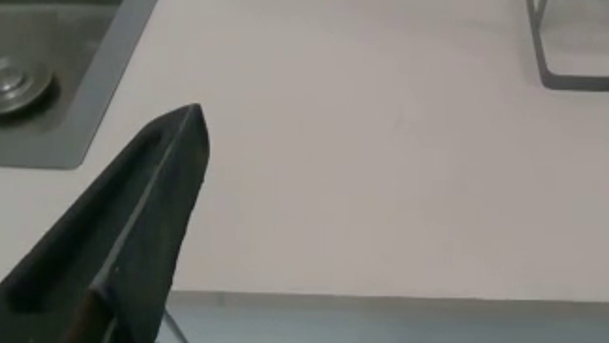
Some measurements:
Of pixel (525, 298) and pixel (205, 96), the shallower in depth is pixel (525, 298).
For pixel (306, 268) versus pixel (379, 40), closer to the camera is pixel (306, 268).
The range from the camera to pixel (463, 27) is 35.3 centimeters.
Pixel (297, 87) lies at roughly 33.3 centimeters from the camera.
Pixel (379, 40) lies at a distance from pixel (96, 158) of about 16.5 centimeters.
